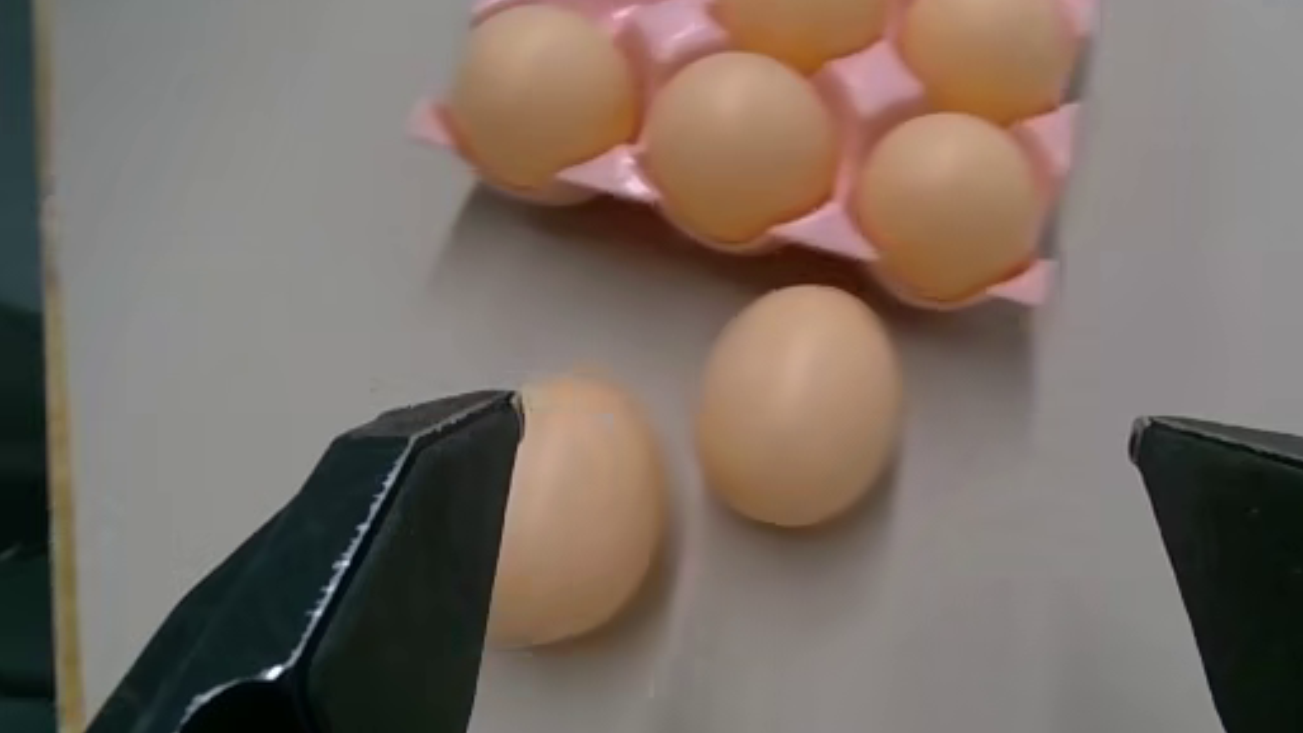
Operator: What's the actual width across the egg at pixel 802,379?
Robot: About 0.037 m.
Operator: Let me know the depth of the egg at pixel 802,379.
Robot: About 0.179 m.
